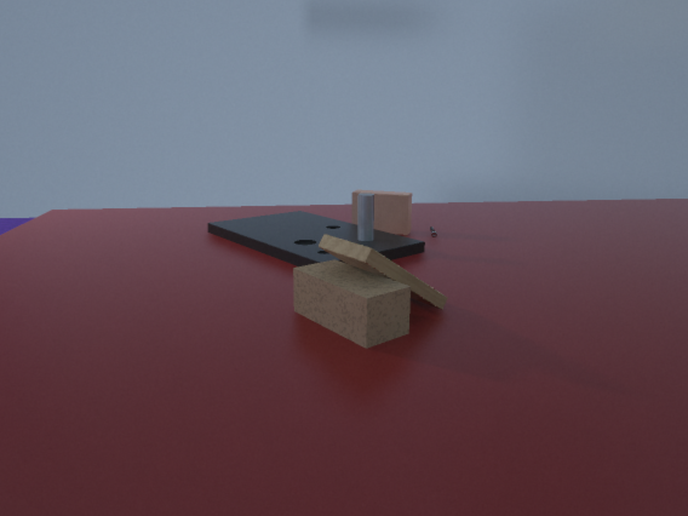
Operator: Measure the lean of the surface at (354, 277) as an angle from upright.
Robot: Approximately 90 deg
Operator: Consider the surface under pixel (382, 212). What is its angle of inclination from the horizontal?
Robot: Approximately 90 deg
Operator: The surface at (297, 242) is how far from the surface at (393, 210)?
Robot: Approximately 5 in
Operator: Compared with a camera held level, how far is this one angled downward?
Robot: Approximately 15 deg
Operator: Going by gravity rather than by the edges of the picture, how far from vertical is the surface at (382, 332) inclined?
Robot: Approximately 0 deg
